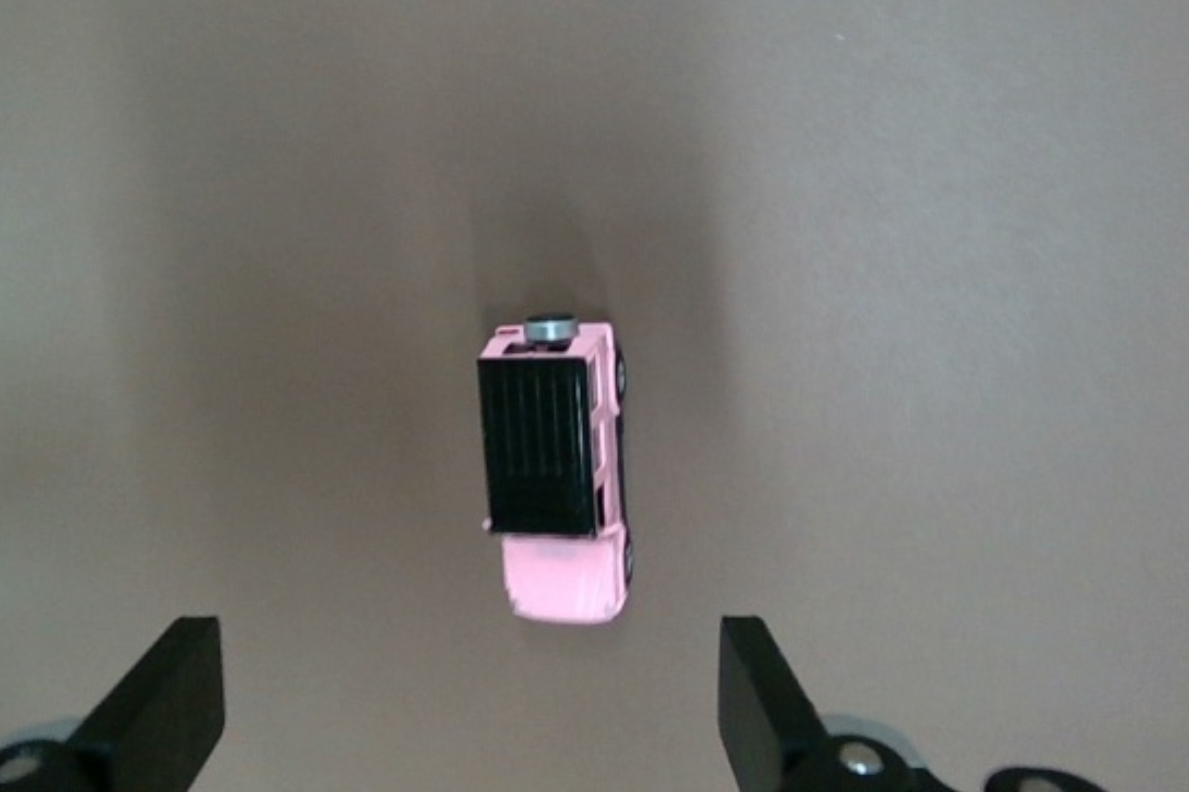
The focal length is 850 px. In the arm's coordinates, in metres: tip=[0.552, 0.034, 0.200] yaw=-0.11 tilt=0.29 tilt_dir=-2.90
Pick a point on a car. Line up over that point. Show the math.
Car: at (550, 369)
Going straight down, the gripper lands at: (626, 379)
Error right in the image: about -0.021 m
Error up in the image: about 0.014 m
Image right, in the arm's axes = (cos(yaw), sin(yaw)) = (cos(-0.11), sin(-0.11)) = (0.994, -0.110)
Image up, in the arm's axes = (-sin(yaw), cos(yaw)) = (0.110, 0.994)
Move = error right * image right + error up * image up = -0.021 * (0.994, -0.110) + 0.014 * (0.110, 0.994) = (-0.019, 0.016) m
Target = tip + move = (0.552, 0.034) + (-0.019, 0.016) = (0.533, 0.050) m
Length of the move = sqrt((-0.019)^2 + 0.016^2) = 0.025 m
Lined up to begin with (within 0.02 m)? 0.025 >= 0.02, so no
